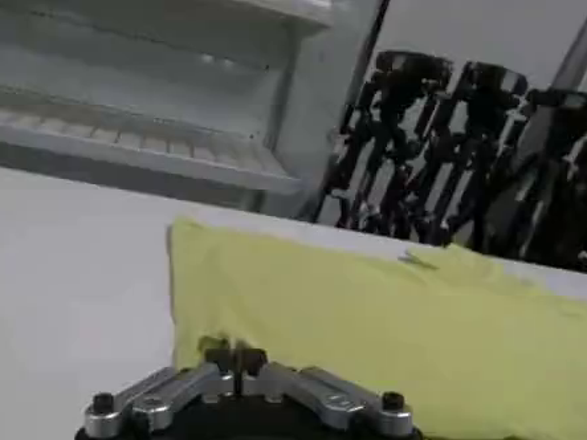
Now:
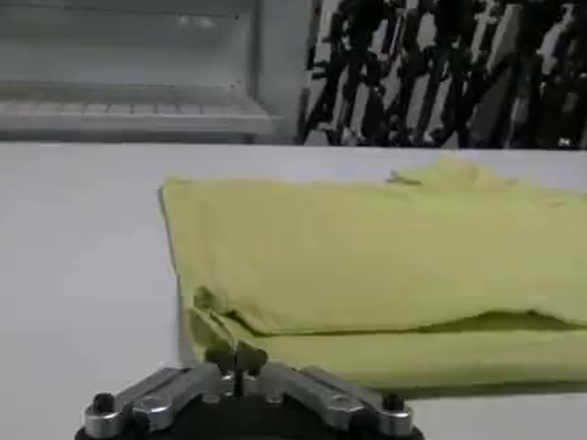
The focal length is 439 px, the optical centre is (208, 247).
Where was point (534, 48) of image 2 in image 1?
[563, 153]
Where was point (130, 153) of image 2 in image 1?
[134, 201]
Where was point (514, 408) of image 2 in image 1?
out of view
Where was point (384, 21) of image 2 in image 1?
[420, 100]
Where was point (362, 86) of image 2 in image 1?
[387, 162]
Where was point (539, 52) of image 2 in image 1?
[566, 158]
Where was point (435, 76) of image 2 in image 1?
[459, 163]
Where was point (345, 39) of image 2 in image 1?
[374, 110]
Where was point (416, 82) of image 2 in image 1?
[441, 167]
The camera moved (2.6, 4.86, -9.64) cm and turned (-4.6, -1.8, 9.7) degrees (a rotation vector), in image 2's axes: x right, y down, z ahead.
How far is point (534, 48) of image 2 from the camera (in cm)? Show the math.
Same point in image 1: (563, 153)
Lens distortion: small
Without the rotation = (563, 153) rotated by (4.6, 1.8, -9.7) degrees = (571, 49)
Disparity in x = 571 - 534 = 37 px
Pixels from centre = 571 - 208 = 363 px
Depth = (focal length * move right - pixels from centre * move ahead) / disparity = (439 * 2.6 - 363 * (-9.64)) / 37 = (1141.4 - (-3499.32)) / 37 = 4640.72 / 37 = 125.4 cm
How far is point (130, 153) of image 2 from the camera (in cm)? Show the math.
Same point in image 1: (134, 201)
Lens distortion: small
Without the rotation = (134, 201) rotated by (4.6, 1.8, -9.7) degrees = (138, 178)
Disparity in y = 178 - 153 = 25 px
Pixels from centre = 178 - 247 = -69 px
Depth = (focal length * move down - pixels from centre * move ahead) / disparity = (439 * 4.86 - (-69) * (-9.64)) / 25 = (2133.54 - 665.16) / 25 = 1468.38 / 25 = 58.7 cm
